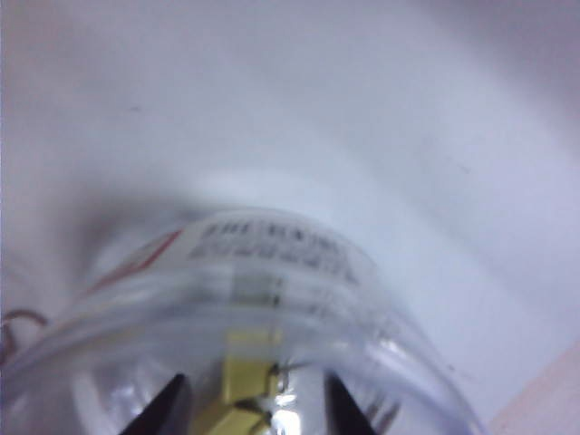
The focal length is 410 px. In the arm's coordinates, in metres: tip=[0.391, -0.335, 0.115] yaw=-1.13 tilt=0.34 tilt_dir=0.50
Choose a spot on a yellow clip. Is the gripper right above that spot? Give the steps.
Yellow clip: at (250, 381)
Spot straight below the gripper: (268, 331)
Offset right in the picture ≈ -0.005 m
Offset up in the picture ≈ -0.015 m
Picture right, in the arm's axes = (cos(yaw), sin(yaw)) = (cos(-1.13), sin(-1.13)) = (0.427, -0.904)
Picture up, in the arm's axes = (-sin(yaw), cos(yaw)) = (0.904, 0.427)
Move = offset right · picture right + offset up · picture up = -0.005 · (0.427, -0.904) + (-0.015) · (0.904, 0.427) = (-0.016, -0.002) m
New position = tip + move = (0.391, -0.335) + (-0.016, -0.002) = (0.375, -0.337) m
Length of the move = √((-0.016)² + (-0.002)²) = 0.016 m
Lined up (within 0.02 m)? 0.016 < 0.02, so yes
